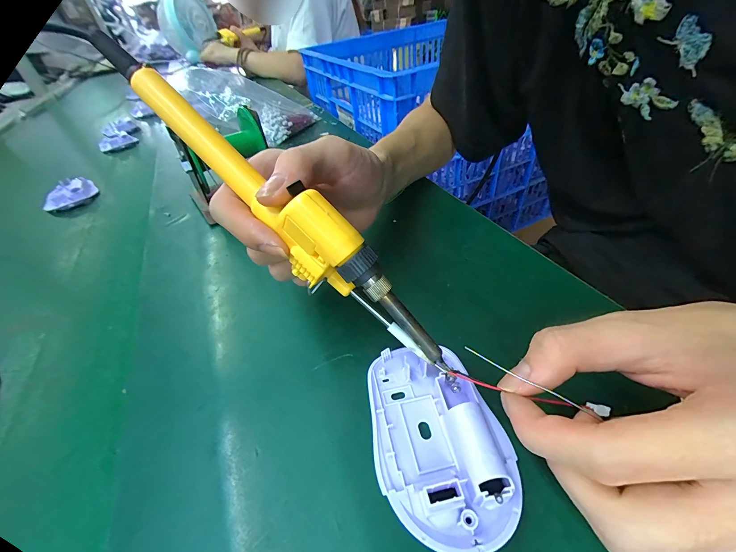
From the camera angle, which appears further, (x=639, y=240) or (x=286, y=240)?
(x=639, y=240)

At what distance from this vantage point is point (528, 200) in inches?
29.42

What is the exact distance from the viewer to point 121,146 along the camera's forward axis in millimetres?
546

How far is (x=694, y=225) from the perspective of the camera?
0.221 metres

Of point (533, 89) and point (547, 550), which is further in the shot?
point (533, 89)

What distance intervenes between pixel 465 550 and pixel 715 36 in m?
0.266

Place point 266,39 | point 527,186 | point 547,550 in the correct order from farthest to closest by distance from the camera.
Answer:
point 266,39, point 527,186, point 547,550

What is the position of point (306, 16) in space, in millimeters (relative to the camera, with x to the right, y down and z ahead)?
(-149, -624, 759)

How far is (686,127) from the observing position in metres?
0.198

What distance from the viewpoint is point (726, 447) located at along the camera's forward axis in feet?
0.290

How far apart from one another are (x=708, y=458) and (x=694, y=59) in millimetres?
206

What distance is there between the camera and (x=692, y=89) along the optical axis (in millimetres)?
183

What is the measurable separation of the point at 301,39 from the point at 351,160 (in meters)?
0.814

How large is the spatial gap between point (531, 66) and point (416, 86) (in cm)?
24.2

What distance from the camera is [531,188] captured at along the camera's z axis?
28.40 inches

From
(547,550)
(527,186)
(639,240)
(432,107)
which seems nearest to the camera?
(547,550)

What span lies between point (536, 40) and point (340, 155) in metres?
0.193

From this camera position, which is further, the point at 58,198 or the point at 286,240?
the point at 58,198

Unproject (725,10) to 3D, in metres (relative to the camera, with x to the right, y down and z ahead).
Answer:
(0.174, -0.129, 0.154)

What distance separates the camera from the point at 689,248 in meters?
0.228

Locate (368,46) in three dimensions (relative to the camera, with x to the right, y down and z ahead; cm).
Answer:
(0.2, -56.4, 77.6)

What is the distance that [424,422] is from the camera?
16.2 cm

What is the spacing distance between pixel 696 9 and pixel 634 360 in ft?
0.601
